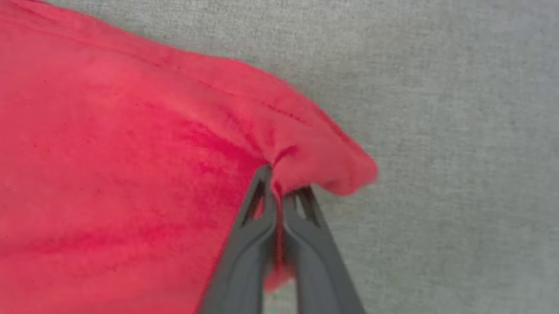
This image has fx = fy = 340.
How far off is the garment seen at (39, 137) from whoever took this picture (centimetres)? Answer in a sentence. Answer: From the viewpoint of this photo, the garment seen at (39, 137) is 17.1cm away.
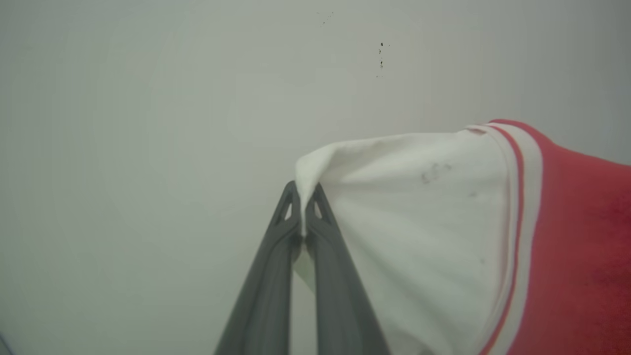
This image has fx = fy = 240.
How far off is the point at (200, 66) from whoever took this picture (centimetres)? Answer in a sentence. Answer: From the viewpoint of this photo, the point at (200, 66) is 41.3cm away.
